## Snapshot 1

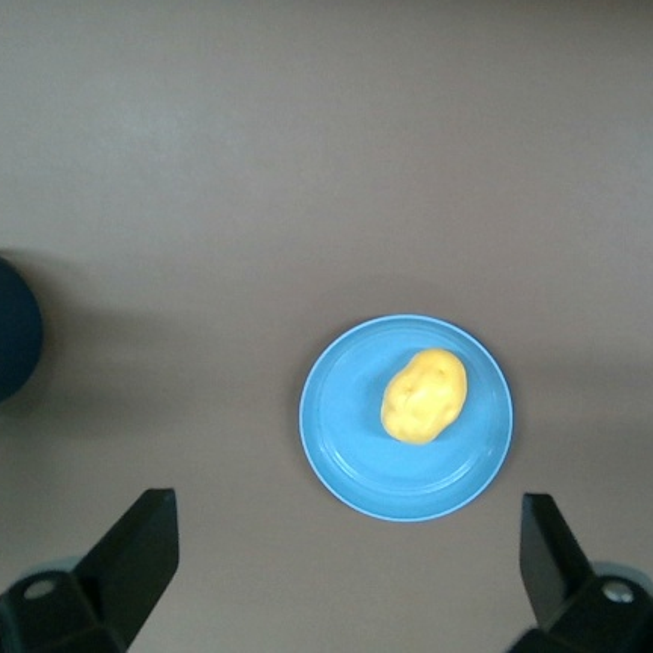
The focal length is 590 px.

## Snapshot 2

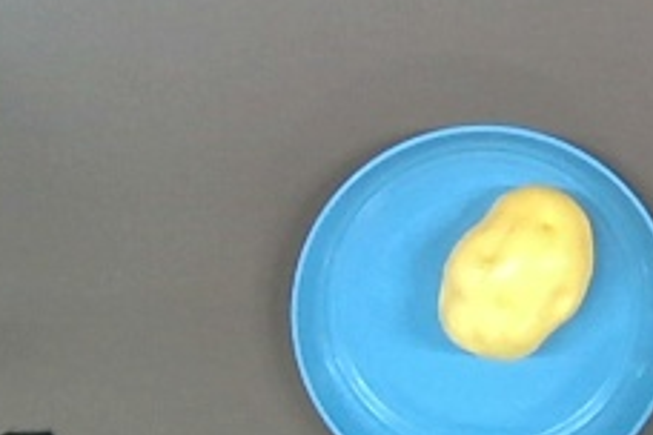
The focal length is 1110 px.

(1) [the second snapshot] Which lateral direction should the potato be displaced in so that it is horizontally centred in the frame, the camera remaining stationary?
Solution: left
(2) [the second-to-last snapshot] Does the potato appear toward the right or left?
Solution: right
